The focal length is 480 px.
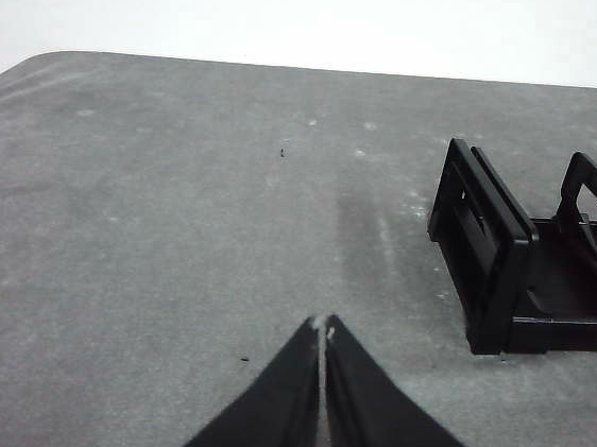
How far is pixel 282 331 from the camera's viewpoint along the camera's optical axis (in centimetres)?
27.5

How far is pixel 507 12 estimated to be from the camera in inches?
25.40

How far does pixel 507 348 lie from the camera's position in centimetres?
26.6

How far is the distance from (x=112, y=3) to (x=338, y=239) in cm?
52.3

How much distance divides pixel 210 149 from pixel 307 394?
39.3cm

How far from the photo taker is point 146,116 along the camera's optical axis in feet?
1.72

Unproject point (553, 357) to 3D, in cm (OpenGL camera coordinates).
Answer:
(14.3, -7.5, -26.6)

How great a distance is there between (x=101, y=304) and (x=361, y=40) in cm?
53.3

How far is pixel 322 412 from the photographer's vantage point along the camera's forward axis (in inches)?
9.17

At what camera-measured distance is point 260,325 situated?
0.28m

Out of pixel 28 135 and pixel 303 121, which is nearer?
pixel 28 135

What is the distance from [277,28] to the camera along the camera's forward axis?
0.67 m

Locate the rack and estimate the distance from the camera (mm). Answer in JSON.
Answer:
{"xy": [527, 269], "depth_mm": 234}

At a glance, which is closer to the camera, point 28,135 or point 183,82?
point 28,135

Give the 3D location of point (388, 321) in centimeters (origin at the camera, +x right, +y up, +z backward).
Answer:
(5.3, -5.8, -28.4)

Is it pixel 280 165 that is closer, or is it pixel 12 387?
pixel 12 387

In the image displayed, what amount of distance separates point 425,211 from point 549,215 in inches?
4.17

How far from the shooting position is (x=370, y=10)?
652 mm
